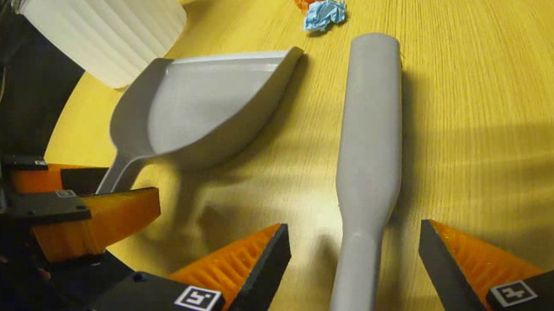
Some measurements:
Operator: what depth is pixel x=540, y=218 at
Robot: 4.4 in
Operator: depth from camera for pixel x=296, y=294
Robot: 6.6 in
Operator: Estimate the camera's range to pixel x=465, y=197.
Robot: 5.5 in
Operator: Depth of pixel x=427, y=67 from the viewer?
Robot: 7.1 in
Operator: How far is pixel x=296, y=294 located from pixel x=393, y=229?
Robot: 3.3 in
